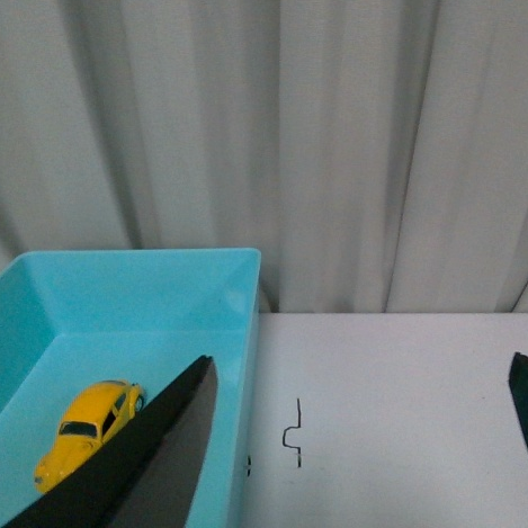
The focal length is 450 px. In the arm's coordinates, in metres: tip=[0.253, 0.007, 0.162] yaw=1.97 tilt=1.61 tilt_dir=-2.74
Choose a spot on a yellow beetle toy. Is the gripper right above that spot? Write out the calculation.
Yellow beetle toy: pixel (86, 432)
Where the gripper would land: below the picture
Offset right in the picture ≈ -0.178 m
Offset up in the picture ≈ 0.159 m
Picture right, in the arm's axes = (cos(yaw), sin(yaw)) = (cos(1.97), sin(1.97)) = (-0.389, 0.921)
Picture up, in the arm's axes = (-sin(yaw), cos(yaw)) = (-0.921, -0.389)
Move = offset right × picture right + offset up × picture up = -0.178 × (-0.389, 0.921) + 0.159 × (-0.921, -0.389) = (-0.077, -0.226) m
New position = tip + move = (0.253, 0.007) + (-0.077, -0.226) = (0.176, -0.219) m
Length of the move = √((-0.077)² + (-0.226)²) = 0.239 m
Lined up (within 0.02 m)? 0.239 ≥ 0.02, so no
